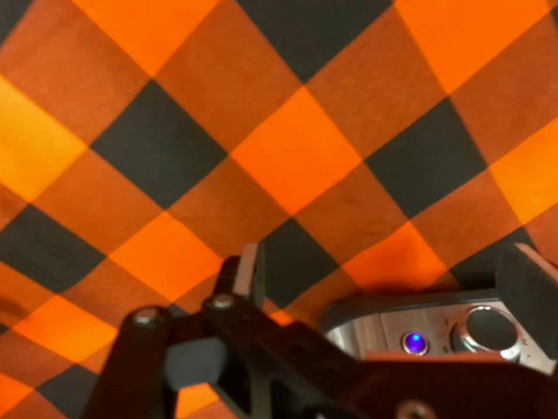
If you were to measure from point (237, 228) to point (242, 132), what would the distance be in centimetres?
4.7

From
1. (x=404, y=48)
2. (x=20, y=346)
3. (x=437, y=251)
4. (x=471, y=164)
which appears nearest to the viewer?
(x=404, y=48)

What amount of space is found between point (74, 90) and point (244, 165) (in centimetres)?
6.7

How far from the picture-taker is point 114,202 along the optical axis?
185 millimetres

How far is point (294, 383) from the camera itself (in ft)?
0.280

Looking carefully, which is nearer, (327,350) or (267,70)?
(327,350)

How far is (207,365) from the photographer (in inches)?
4.49

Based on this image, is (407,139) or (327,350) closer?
(327,350)

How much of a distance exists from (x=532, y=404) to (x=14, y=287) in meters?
0.222

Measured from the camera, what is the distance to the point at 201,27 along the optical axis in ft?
0.471

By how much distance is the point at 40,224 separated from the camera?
0.630 ft

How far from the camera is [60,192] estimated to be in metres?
0.182

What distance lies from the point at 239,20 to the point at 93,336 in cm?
18.1

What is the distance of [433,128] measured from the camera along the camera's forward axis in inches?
6.42

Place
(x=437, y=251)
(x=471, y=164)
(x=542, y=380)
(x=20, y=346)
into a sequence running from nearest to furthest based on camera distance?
(x=542, y=380), (x=471, y=164), (x=437, y=251), (x=20, y=346)

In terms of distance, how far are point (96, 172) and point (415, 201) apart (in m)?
0.134

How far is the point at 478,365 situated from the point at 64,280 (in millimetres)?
189

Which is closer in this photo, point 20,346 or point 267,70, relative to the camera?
point 267,70

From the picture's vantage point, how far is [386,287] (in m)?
0.212

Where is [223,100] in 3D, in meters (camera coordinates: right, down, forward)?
(-0.020, -0.040, 0.158)

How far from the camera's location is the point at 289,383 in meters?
0.087

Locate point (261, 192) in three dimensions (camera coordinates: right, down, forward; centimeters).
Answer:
(-0.7, -0.7, 18.1)

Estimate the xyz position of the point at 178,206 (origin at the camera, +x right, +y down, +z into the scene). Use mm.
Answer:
(-43, -1, 186)
